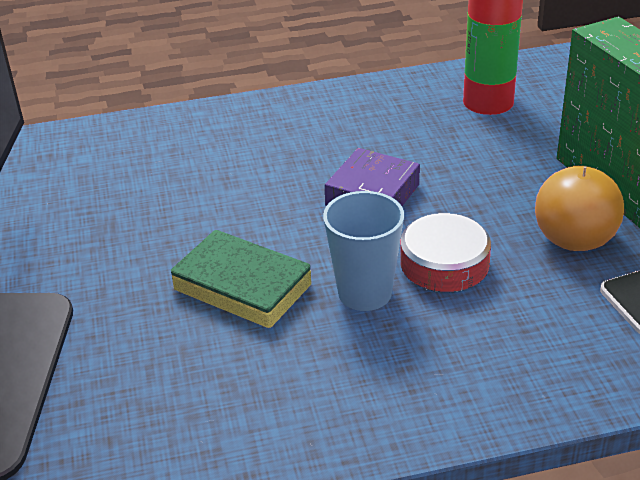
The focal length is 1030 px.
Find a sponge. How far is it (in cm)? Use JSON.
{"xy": [242, 278], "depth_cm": 95.1}
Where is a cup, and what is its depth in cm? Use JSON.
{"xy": [367, 256], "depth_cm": 89.6}
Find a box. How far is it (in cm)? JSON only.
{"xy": [374, 176], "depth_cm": 106.6}
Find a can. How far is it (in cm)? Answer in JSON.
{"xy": [445, 253], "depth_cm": 95.2}
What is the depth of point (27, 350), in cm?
90.9
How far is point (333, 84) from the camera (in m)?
1.27
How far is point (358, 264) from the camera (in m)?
0.90
